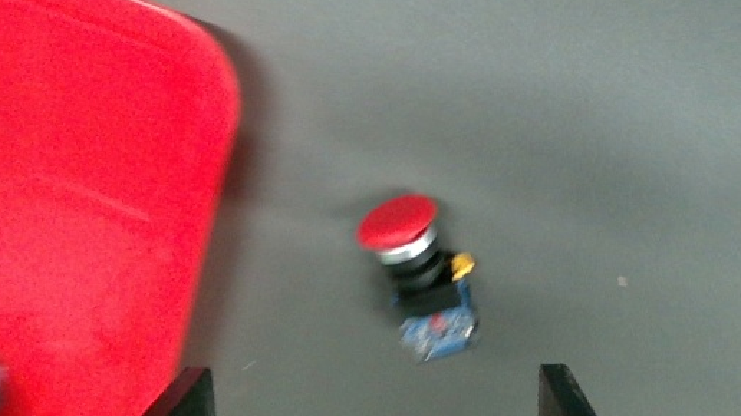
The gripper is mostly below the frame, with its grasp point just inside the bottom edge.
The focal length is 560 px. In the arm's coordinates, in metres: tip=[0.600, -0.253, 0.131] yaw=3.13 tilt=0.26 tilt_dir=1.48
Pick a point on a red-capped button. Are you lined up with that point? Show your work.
Red-capped button: at (398, 221)
Spot straight below the gripper: (395, 250)
Offset right in the picture ≈ 0.001 m
Offset up in the picture ≈ 0.011 m
Picture right, in the arm's axes = (cos(yaw), sin(yaw)) = (cos(3.13), sin(3.13)) = (-1.000, 0.012)
Picture up, in the arm's axes = (-sin(yaw), cos(yaw)) = (-0.012, -1.000)
Move = offset right · picture right + offset up · picture up = 0.001 · (-1.000, 0.012) + 0.011 · (-0.012, -1.000) = (-0.001, -0.011) m
New position = tip + move = (0.600, -0.253) + (-0.001, -0.011) = (0.599, -0.264) m
Length of the move = √((-0.001)² + (-0.011)²) = 0.011 m
Lined up (within 0.02 m)? 0.011 < 0.02, so yes
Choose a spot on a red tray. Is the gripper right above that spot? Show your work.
Red tray: at (95, 104)
Spot straight below the gripper: (395, 250)
Offset right in the picture ≈ -0.145 m
Offset up in the picture ≈ 0.067 m
Picture right, in the arm's axes = (cos(yaw), sin(yaw)) = (cos(3.13), sin(3.13)) = (-1.000, 0.012)
Picture up, in the arm's axes = (-sin(yaw), cos(yaw)) = (-0.012, -1.000)
Move = offset right · picture right + offset up · picture up = -0.145 · (-1.000, 0.012) + 0.067 · (-0.012, -1.000) = (0.144, -0.069) m
New position = tip + move = (0.600, -0.253) + (0.144, -0.069) = (0.744, -0.322) m
Length of the move = √(0.144² + (-0.069)²) = 0.160 m
Lined up (within 0.02 m)? 0.160 ≥ 0.02, so no
